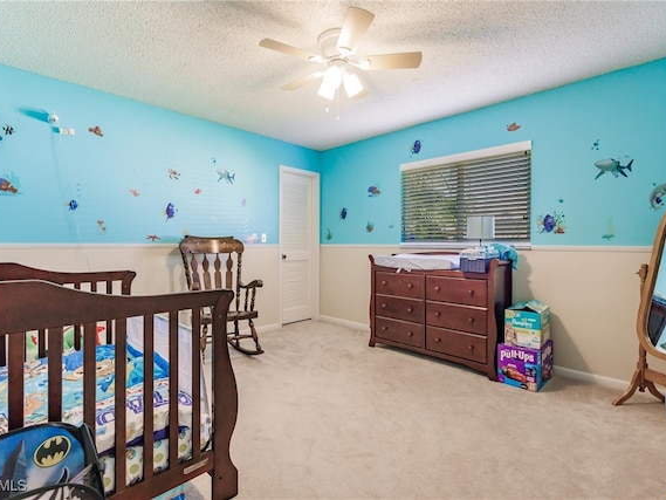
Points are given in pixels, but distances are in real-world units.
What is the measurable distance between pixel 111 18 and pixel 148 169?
1.35 metres

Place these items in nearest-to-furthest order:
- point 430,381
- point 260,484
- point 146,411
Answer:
point 146,411, point 260,484, point 430,381

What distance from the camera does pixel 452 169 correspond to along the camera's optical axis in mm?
3355

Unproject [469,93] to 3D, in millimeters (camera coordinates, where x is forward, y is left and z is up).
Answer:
(2784, -1115, 1284)

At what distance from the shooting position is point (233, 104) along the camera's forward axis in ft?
9.72

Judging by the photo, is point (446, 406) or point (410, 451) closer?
point (410, 451)

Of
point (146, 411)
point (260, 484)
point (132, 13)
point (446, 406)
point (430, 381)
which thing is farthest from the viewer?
point (430, 381)

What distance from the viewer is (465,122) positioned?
3217mm

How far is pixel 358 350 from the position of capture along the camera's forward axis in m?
3.23

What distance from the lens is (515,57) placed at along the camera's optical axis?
2.26 metres

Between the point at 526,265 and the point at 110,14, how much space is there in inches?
131

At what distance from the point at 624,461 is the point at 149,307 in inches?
85.8

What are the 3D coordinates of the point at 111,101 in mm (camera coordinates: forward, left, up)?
(2725, 1854, 1242)

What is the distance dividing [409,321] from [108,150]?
9.79 feet

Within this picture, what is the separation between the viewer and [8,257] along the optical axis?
7.44 ft

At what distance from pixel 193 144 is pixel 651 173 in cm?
369

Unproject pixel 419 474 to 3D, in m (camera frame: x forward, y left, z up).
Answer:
(1.51, -0.38, -1.00)

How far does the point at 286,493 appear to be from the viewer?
138 cm

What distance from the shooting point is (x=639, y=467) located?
5.17ft

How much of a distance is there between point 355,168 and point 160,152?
2163mm

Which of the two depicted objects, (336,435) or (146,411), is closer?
(146,411)

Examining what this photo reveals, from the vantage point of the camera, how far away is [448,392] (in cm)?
234

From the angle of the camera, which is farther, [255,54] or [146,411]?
[255,54]
